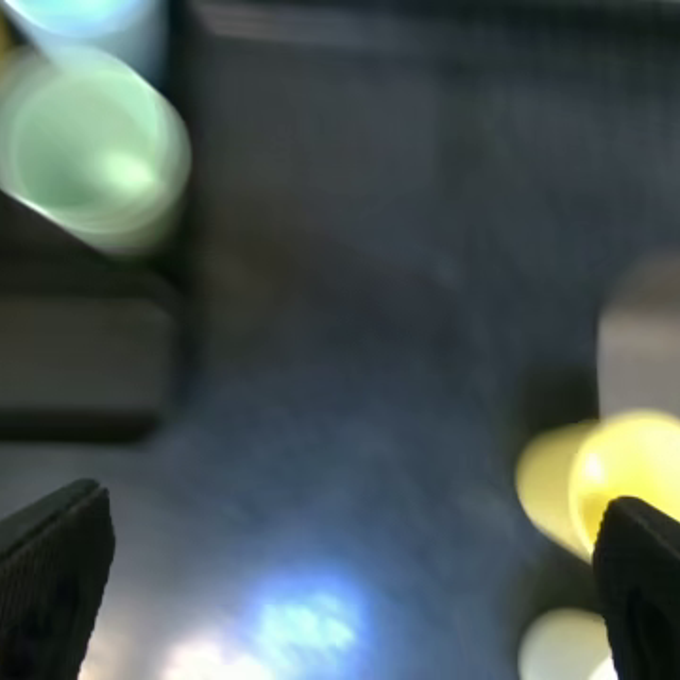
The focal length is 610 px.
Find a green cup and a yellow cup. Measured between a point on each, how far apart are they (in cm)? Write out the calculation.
Green cup: at (78, 131), depth: about 28.7 cm
Yellow cup: at (641, 456), depth: about 29.4 cm
Difference in the image plane: about 31.0 cm
Depth difference = 29.4 - 28.7 = 0.7 cm
Straight-line distance = sqrt(difference in the image plane^2 + depth difference^2) = sqrt(31.0^2 + 0.7^2) = 31.0 cm
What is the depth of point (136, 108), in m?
0.288
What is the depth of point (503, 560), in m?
0.355
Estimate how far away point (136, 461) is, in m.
0.330
